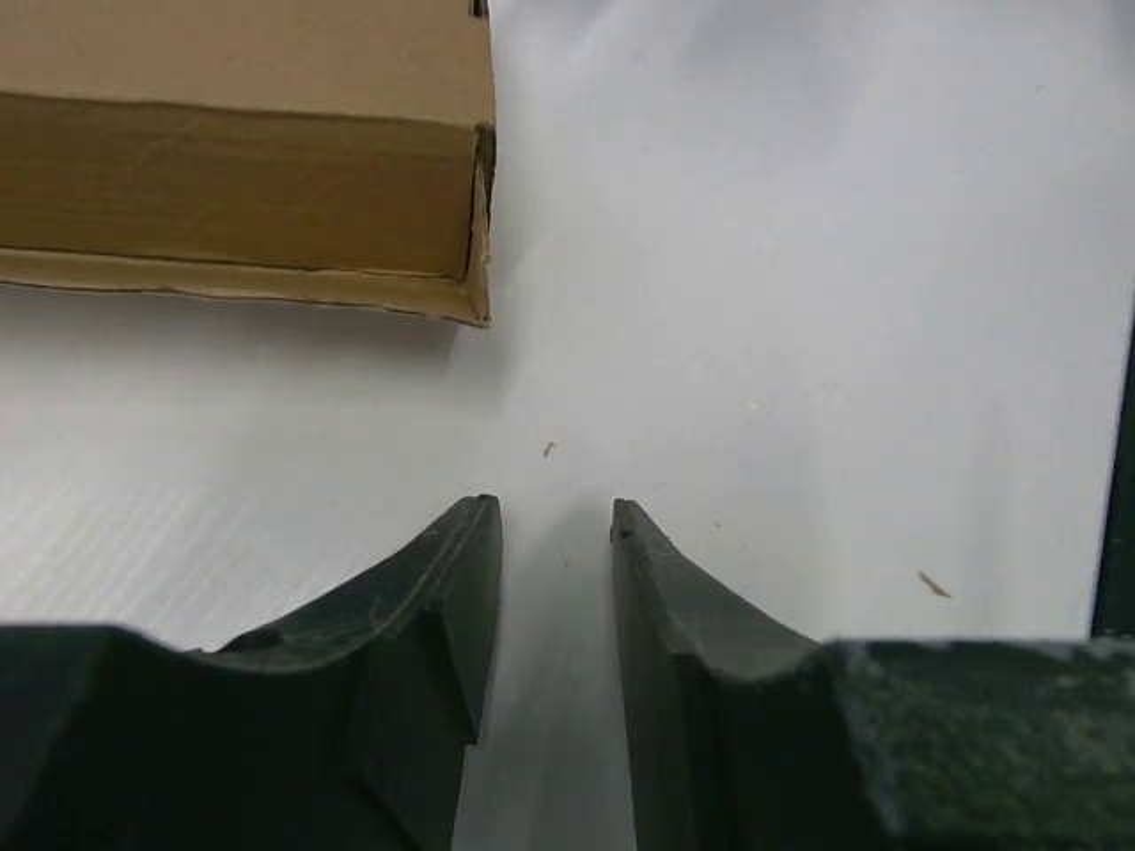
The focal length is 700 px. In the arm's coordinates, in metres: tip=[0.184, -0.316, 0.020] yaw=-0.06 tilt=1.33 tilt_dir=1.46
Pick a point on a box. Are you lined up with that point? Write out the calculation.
Box: pixel (242, 176)
Going straight down, the gripper lands at: (543, 528)
Gap right in the image: about -0.067 m
Gap up in the image: about 0.052 m
Image right, in the arm's axes = (cos(yaw), sin(yaw)) = (cos(-0.06), sin(-0.06)) = (0.998, -0.060)
Image up, in the arm's axes = (-sin(yaw), cos(yaw)) = (0.060, 0.998)
Move = gap right * image right + gap up * image up = -0.067 * (0.998, -0.060) + 0.052 * (0.060, 0.998) = (-0.064, 0.056) m
Goal = tip + move = (0.184, -0.316) + (-0.064, 0.056) = (0.120, -0.260) m
Length of the move = sqrt((-0.064)^2 + 0.056^2) = 0.085 m
Lined up (within 0.02 m)? 0.085 >= 0.02, so no
